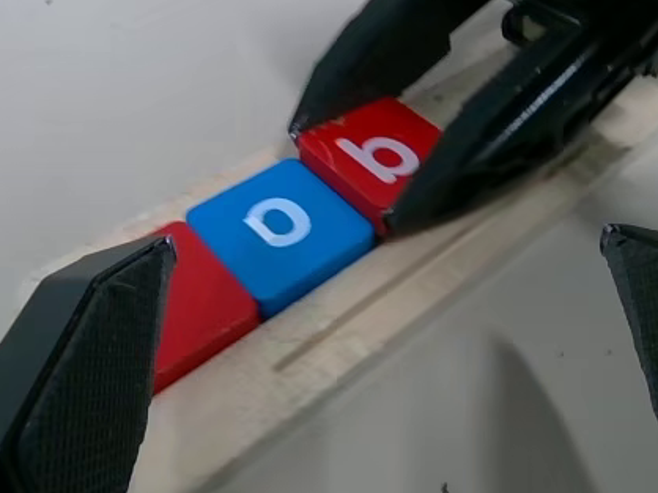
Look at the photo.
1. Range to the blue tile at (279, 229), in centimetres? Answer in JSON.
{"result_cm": 13.4}
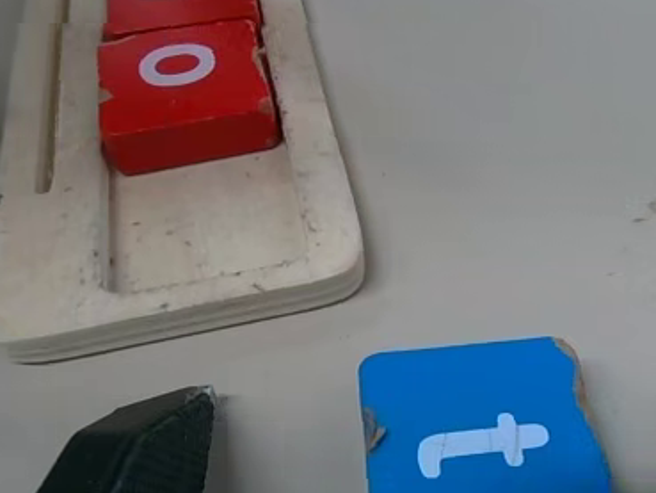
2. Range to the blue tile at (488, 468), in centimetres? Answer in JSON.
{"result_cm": 8.8}
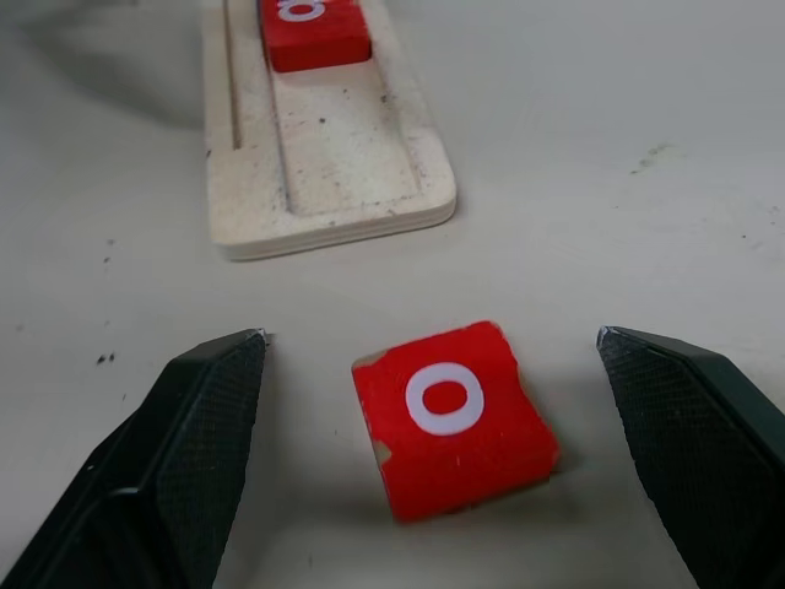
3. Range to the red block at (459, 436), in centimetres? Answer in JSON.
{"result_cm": 8.5}
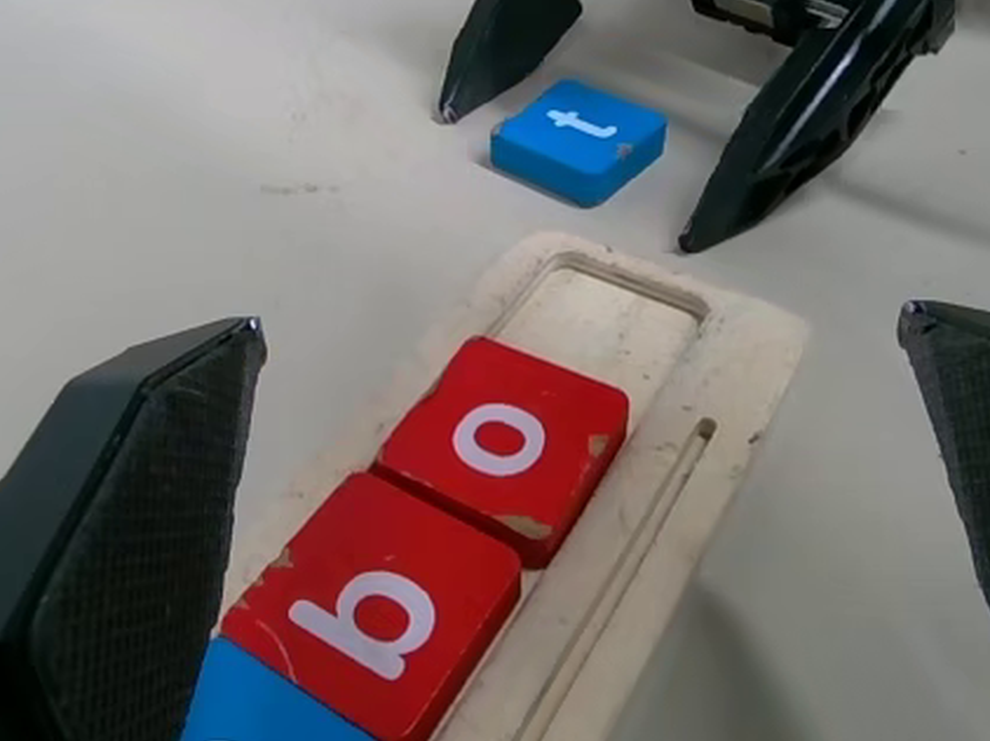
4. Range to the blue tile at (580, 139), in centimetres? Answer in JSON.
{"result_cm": 20.9}
